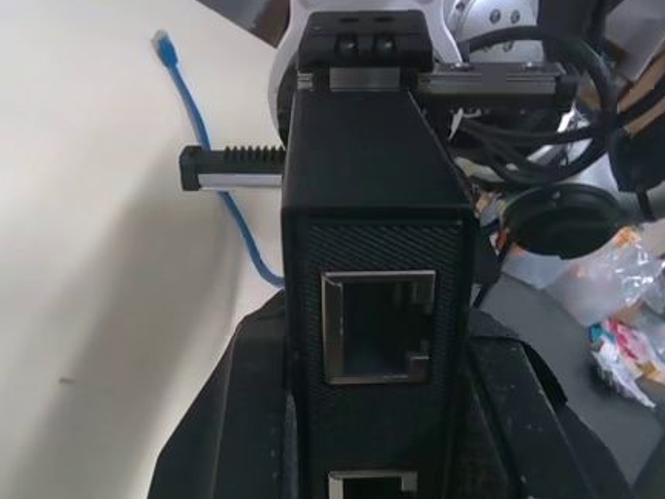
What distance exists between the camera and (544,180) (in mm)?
274

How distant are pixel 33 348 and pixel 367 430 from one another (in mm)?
187

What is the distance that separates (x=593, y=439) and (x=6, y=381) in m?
0.201

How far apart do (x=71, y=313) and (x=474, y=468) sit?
0.211 meters

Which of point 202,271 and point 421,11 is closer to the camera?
point 421,11

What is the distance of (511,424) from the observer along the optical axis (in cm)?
6.5

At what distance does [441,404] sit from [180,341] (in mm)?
205

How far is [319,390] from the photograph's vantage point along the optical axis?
2.85 inches

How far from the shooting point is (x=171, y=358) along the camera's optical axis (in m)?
0.252

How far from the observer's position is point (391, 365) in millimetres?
72

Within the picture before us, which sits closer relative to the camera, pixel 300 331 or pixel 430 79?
pixel 300 331

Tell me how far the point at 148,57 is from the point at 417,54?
35.5cm

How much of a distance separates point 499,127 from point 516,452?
0.195 metres

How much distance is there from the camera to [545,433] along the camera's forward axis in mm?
64

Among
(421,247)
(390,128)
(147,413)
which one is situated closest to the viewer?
(421,247)

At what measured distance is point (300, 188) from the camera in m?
0.071

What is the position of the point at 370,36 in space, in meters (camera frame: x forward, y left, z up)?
(0.160, -0.010, 0.056)

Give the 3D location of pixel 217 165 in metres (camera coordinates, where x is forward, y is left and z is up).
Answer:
(0.210, 0.040, 0.029)

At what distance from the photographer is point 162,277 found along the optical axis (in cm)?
28.5

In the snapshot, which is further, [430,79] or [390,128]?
[430,79]

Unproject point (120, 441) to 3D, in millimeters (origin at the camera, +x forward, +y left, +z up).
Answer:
(212, 76, -69)

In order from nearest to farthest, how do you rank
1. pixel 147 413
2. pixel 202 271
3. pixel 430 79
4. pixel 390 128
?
pixel 390 128
pixel 430 79
pixel 147 413
pixel 202 271

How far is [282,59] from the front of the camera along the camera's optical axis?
0.650 feet
